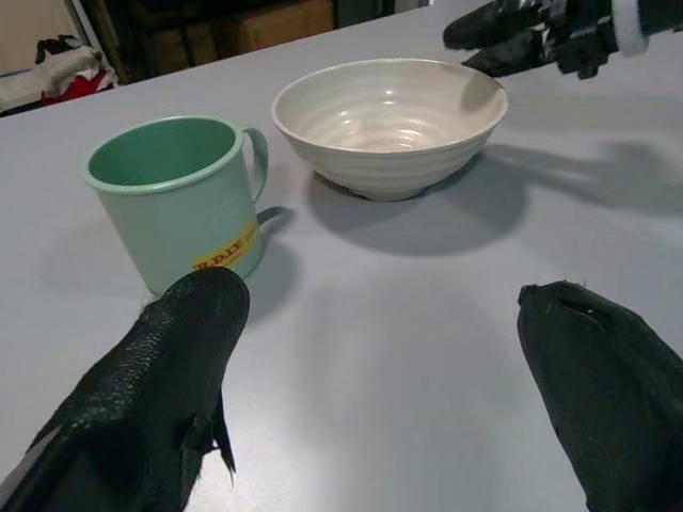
Who's closer to the camera, the spot at x=439, y=453 or the spot at x=582, y=420?
Should be the spot at x=582, y=420.

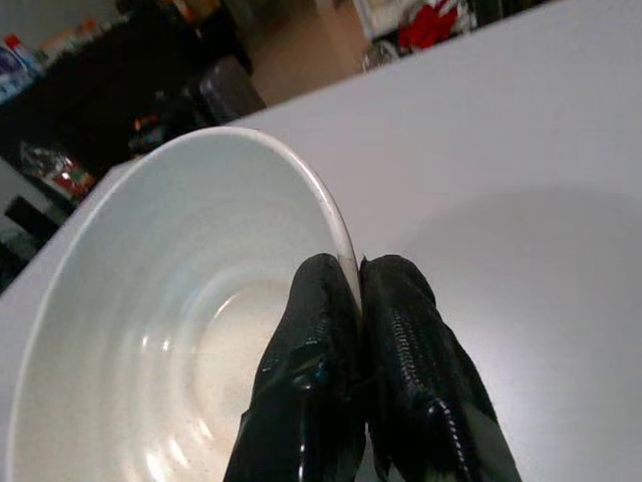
Who's closer to the camera, the spot at x=164, y=375 or the spot at x=444, y=78?
Should be the spot at x=164, y=375.

